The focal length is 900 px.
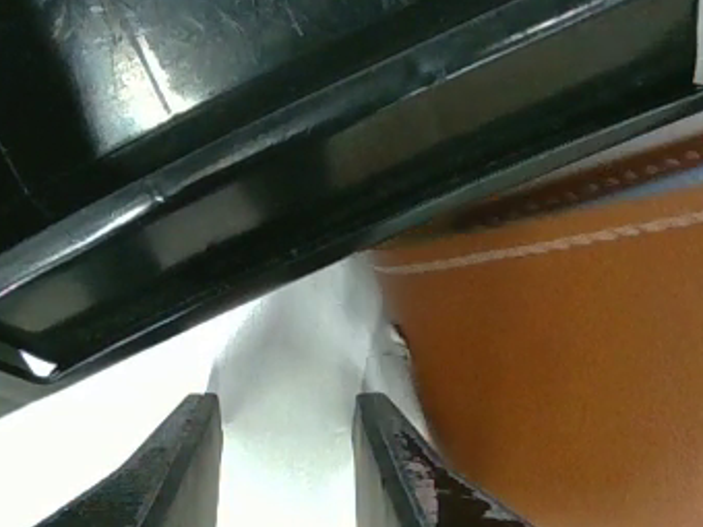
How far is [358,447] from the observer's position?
0.461ft

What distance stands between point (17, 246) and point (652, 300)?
0.08 meters

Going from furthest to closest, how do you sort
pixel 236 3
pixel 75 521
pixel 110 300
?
pixel 236 3, pixel 110 300, pixel 75 521

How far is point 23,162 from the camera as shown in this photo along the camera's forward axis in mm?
144

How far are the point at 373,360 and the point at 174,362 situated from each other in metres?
0.03

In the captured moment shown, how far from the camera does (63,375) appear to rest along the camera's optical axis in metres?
0.12

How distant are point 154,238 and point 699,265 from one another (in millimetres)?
68

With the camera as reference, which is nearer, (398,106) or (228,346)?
(398,106)

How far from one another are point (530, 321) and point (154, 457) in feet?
0.18

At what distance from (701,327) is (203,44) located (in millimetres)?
82

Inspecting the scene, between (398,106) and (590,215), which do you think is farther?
(590,215)

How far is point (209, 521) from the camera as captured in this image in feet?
0.41

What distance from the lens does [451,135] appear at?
0.10 metres

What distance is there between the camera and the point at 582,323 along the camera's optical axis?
0.12 m

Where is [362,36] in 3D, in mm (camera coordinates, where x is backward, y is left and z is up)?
(-135, -1, 34)

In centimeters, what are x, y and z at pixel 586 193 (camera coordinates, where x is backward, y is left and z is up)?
(-13.4, -3.4, 1.0)

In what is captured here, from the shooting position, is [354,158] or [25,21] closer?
[354,158]

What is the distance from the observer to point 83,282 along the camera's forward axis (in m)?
0.11

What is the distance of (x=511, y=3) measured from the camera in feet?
0.31

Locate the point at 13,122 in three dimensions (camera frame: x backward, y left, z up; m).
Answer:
(-0.142, 0.055, 0.023)

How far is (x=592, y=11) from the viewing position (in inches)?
3.65

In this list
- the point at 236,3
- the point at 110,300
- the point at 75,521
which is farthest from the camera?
the point at 236,3

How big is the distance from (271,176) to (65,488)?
0.09m
